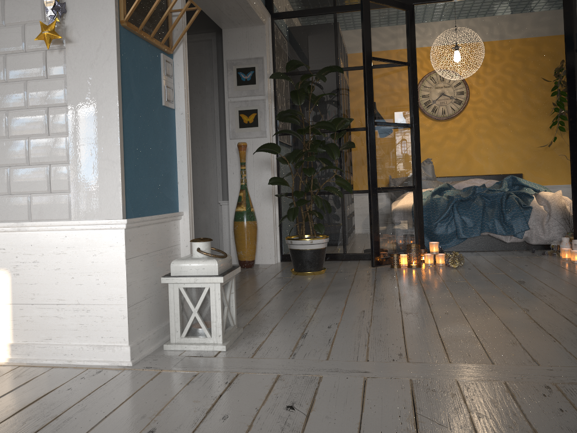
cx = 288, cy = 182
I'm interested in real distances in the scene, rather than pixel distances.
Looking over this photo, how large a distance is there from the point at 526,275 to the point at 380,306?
1.41 metres

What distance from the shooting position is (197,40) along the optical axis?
5.10 metres

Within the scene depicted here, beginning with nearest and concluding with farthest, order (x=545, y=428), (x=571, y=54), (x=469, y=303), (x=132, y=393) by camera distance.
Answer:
(x=545, y=428), (x=132, y=393), (x=469, y=303), (x=571, y=54)

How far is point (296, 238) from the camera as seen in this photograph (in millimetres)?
3931

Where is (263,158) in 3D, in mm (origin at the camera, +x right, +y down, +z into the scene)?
(-234, -226, 4649)

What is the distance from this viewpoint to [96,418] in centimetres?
156

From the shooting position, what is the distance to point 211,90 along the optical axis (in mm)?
5124

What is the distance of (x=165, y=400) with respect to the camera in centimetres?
167

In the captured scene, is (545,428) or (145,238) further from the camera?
(145,238)

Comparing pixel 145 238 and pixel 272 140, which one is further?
pixel 272 140

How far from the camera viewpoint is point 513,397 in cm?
159

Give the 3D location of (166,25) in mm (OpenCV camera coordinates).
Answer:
(-617, -795, 2520)

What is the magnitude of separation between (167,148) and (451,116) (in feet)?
17.7

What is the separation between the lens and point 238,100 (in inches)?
185

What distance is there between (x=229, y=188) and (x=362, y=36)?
1.82 meters

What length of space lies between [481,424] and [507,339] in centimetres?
84

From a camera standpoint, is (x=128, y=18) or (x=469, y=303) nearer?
(x=128, y=18)

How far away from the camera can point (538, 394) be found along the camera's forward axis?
5.24ft

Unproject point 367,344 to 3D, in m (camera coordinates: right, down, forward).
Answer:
(0.34, 0.71, 2.18)

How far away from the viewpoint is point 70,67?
2.07 meters

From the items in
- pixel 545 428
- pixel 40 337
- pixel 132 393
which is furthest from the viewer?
pixel 40 337

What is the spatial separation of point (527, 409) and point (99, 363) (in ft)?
5.20

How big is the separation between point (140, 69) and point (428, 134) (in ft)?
18.1
